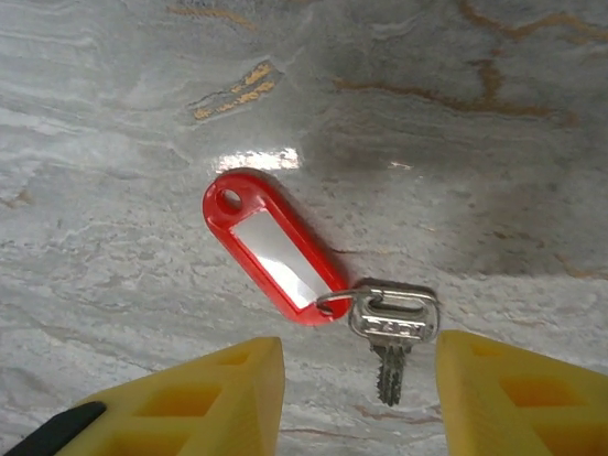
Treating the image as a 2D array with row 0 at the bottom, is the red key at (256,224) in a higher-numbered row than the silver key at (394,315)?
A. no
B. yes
B.
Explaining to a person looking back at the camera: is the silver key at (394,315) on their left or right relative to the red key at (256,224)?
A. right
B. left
B.
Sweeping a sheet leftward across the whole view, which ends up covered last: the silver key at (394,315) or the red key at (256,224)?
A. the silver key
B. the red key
B.
